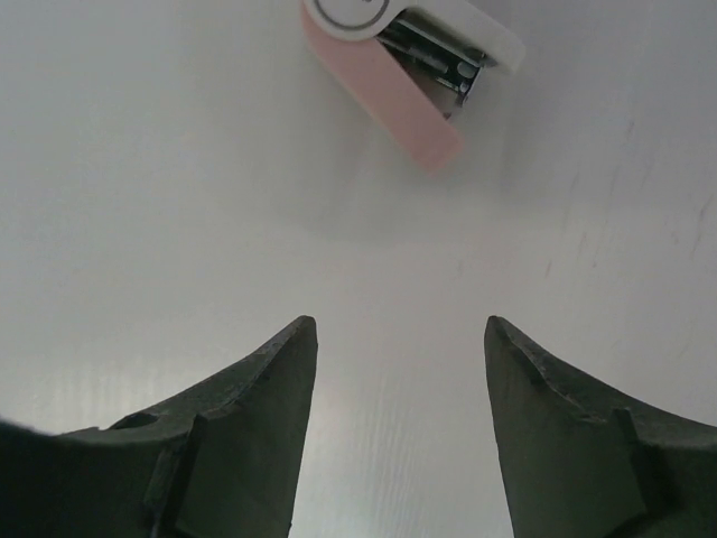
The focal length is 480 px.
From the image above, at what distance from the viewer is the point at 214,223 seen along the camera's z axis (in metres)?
0.172

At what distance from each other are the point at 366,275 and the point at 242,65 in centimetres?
8.1

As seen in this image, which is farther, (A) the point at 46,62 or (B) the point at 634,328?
(B) the point at 634,328

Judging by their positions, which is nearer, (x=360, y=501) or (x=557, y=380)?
(x=557, y=380)

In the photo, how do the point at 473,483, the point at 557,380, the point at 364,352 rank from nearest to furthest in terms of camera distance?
the point at 557,380 → the point at 364,352 → the point at 473,483

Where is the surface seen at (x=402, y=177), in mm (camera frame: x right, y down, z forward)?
(16, -32, 169)

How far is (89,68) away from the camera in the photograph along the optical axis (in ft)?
0.511

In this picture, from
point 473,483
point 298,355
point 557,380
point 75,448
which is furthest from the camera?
point 473,483

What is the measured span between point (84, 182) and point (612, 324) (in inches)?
7.98

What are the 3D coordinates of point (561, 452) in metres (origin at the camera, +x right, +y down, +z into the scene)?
(0.033, 0.030, 0.075)

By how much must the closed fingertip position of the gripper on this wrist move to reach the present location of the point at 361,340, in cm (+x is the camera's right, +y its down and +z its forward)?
(-1.2, 1.0, 4.0)

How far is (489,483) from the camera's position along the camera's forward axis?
0.214 metres

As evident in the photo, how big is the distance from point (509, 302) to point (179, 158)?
0.425 ft

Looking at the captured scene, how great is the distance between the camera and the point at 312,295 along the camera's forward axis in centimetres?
18.2

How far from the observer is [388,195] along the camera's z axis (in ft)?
0.560

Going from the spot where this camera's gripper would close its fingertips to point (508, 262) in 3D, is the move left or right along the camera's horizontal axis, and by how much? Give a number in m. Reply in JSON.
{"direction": "right", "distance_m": 0.044}

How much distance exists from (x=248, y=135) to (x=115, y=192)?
0.048m

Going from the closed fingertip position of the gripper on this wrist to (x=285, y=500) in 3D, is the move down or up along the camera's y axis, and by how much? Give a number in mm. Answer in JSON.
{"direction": "down", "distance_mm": 35}

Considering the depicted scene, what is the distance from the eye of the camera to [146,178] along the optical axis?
167 millimetres

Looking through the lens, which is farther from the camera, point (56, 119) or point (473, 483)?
point (473, 483)

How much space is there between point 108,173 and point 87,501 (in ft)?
0.463

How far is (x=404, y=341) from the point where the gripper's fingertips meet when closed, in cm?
4.2

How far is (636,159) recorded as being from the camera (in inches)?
6.64

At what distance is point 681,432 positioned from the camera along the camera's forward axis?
6.0cm

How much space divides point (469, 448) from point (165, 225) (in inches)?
6.00

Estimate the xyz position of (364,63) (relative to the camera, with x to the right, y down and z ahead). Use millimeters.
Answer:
(2, -59, 140)

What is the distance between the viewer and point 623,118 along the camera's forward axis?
0.537ft
